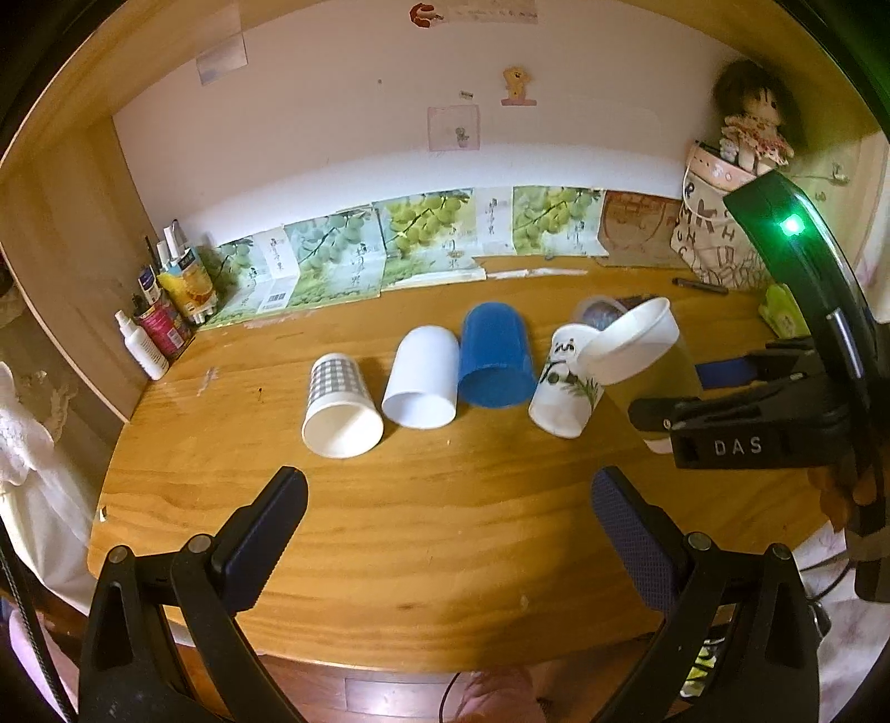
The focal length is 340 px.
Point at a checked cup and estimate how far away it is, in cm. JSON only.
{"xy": [340, 406], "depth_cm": 27.3}
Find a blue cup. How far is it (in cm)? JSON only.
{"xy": [495, 356], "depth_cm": 29.8}
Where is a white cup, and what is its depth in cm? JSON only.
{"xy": [423, 379], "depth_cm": 29.5}
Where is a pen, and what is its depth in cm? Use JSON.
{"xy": [701, 287], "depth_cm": 42.8}
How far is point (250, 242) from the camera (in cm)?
48.6
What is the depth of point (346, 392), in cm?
28.2
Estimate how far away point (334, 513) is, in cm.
27.5
